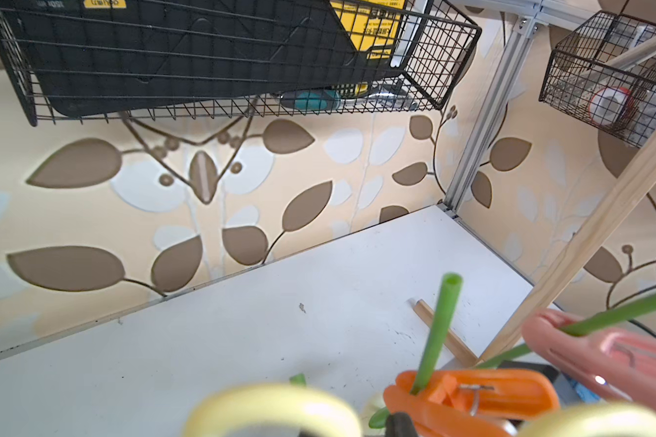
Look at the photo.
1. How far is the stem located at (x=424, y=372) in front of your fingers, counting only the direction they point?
5.0 centimetres.
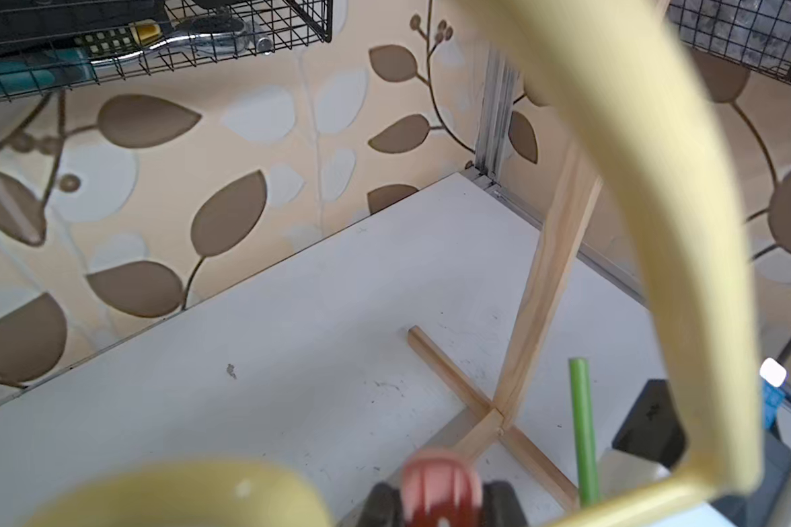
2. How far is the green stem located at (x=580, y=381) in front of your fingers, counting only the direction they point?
4.1 centimetres.
